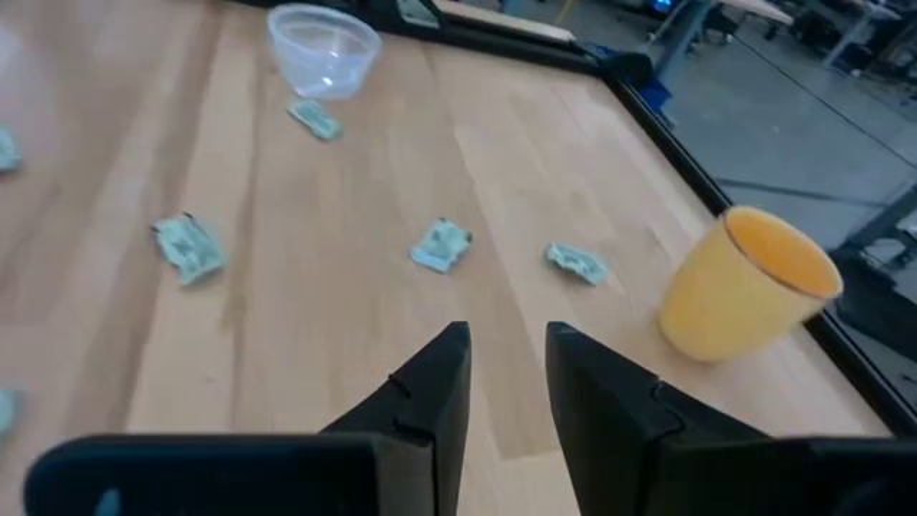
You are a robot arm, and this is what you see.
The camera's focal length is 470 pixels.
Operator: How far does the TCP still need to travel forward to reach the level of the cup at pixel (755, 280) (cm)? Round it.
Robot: Roughly 18 cm.
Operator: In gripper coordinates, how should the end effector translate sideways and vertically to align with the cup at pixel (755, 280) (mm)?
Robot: 177 mm to the right, then 59 mm down.
